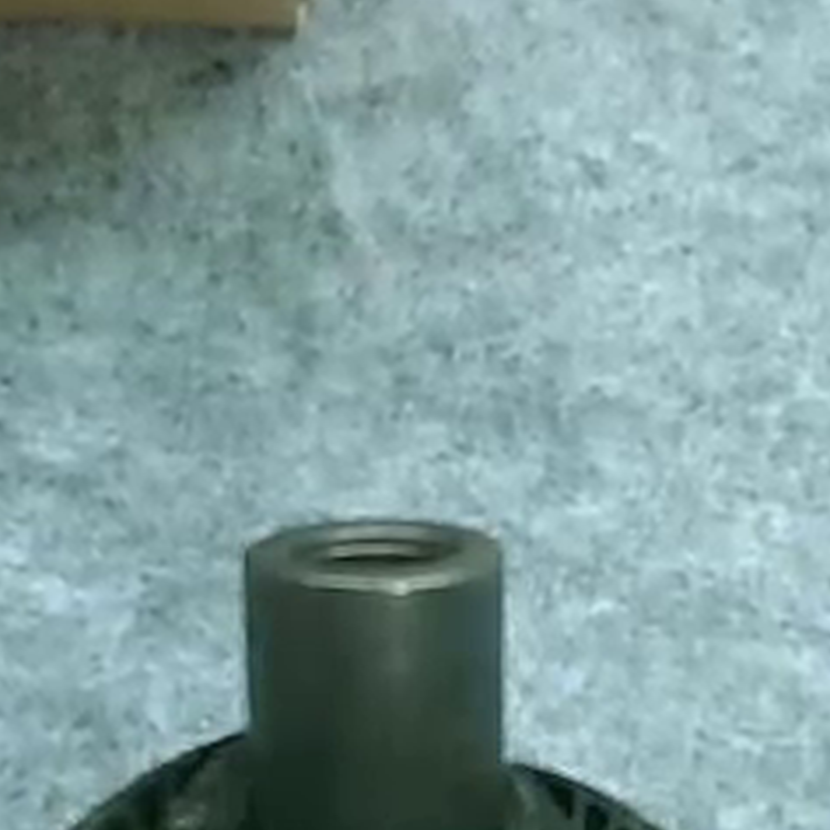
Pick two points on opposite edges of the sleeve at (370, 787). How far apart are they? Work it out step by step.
Real size ≈ 1.8 cm
Edges: (250, 790), (509, 785)
Size in the image = √((509 - 250)² + (790 - 785)²) = 259 px
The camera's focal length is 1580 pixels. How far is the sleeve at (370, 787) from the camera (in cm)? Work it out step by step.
Depth = focal length × real size / size in the image = 1580 × 1.8 / 259 = 11.0 cm
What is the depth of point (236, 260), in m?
0.168
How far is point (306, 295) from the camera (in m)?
0.167
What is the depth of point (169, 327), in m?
0.167
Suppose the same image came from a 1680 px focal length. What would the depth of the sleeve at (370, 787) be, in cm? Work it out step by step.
Depth = focal length × real size / size in the image = 1680 × 1.8 / 259 = 11.7 cm
